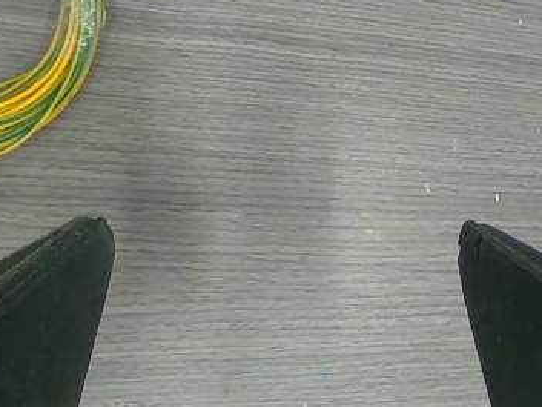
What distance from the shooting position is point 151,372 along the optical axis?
0.23 metres

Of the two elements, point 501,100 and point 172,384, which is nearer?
point 172,384

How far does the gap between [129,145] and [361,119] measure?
91mm

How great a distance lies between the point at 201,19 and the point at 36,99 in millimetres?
66

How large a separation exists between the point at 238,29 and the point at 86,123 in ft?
0.22

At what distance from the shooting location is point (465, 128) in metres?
0.25

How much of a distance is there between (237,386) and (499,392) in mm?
137

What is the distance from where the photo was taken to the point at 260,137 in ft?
0.76

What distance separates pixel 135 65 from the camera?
0.718 ft

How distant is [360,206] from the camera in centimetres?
24.5

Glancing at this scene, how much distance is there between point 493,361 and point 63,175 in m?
0.16

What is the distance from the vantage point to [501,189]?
0.854 ft

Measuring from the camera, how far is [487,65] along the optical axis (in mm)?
253

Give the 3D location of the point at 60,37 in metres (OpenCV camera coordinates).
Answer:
(-0.071, -0.056, 0.204)

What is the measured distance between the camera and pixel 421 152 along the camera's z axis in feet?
0.82

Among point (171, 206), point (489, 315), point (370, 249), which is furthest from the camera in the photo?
point (370, 249)

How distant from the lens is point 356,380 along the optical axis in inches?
9.97

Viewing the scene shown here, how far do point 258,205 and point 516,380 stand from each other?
0.14m

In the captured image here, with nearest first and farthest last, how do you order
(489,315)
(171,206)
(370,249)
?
(489,315) < (171,206) < (370,249)

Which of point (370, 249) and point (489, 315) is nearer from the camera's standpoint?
point (489, 315)

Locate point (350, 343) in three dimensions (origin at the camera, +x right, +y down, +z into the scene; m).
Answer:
(0.033, 0.057, 0.251)

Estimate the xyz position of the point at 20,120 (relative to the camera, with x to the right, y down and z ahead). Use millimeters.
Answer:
(-82, -28, 200)

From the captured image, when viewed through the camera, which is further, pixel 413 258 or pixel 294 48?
pixel 413 258
